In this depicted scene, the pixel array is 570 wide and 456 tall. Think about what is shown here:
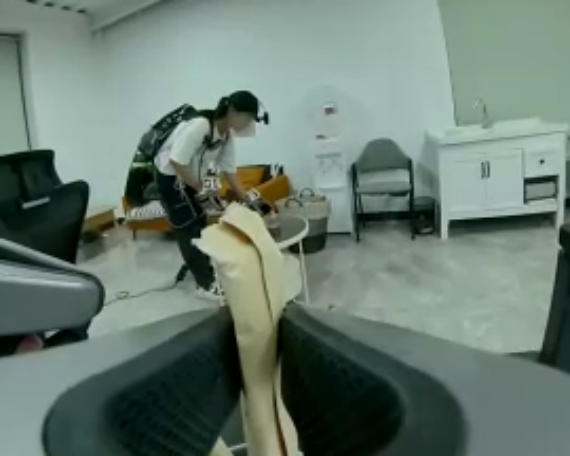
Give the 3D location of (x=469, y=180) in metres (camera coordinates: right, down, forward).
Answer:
(1.498, -0.328, 2.410)

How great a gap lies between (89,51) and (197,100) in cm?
187.6

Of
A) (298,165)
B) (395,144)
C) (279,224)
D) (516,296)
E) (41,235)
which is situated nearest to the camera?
(41,235)

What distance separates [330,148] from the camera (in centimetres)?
285.7

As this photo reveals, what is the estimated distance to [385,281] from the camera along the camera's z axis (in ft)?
7.345

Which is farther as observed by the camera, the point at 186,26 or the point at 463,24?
the point at 186,26

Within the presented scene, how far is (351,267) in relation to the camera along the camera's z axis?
251.8 cm

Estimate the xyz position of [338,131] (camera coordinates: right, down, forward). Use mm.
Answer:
(507, -867, 2832)

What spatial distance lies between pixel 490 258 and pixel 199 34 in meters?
3.591

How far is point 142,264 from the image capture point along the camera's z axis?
291.8 centimetres

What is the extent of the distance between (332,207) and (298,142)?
0.783 meters

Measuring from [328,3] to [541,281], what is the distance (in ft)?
9.640

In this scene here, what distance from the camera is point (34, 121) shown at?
301.0cm

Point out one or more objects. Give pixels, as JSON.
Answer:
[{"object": "beige toothbrush", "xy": [260, 345]}]

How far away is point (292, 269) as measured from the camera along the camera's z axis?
7.101 feet

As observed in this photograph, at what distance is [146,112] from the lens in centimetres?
365.2

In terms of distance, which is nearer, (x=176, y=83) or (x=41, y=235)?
(x=41, y=235)

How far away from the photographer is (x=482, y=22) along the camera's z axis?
2361 mm
